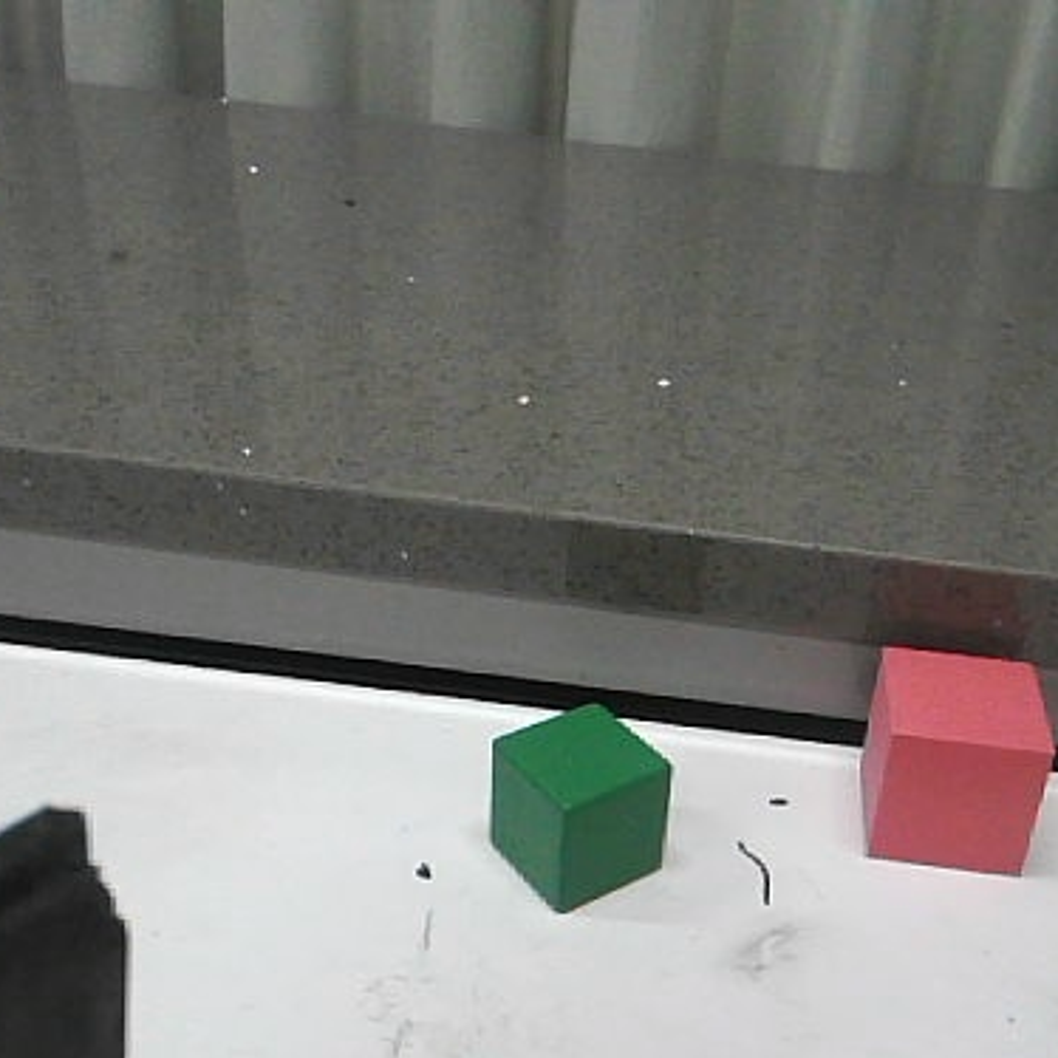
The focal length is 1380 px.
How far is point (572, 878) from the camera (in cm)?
49.5
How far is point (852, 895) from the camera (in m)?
0.522
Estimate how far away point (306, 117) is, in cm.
109.3
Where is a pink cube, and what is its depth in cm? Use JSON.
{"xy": [957, 762], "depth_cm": 51.1}
